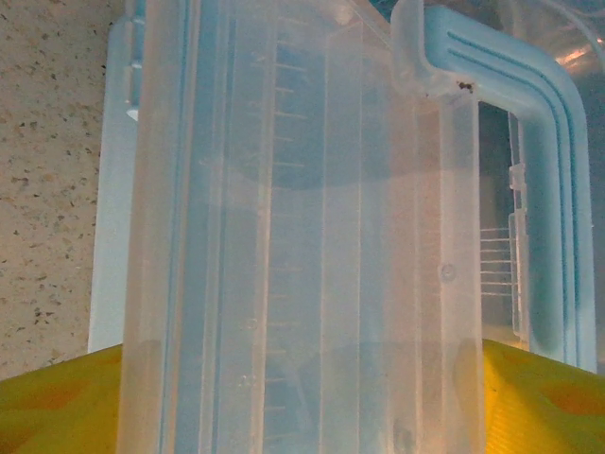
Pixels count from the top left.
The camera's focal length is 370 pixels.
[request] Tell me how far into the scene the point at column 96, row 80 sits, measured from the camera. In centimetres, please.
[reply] About 17.5 centimetres.
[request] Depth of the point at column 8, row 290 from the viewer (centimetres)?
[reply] About 14.5 centimetres.
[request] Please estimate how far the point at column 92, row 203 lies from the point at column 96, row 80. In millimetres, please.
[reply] About 60 millimetres.
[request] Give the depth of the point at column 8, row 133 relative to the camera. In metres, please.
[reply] About 0.147 metres.
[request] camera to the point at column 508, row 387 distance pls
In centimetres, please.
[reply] About 7.1 centimetres.
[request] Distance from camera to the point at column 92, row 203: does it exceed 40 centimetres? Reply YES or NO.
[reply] NO.
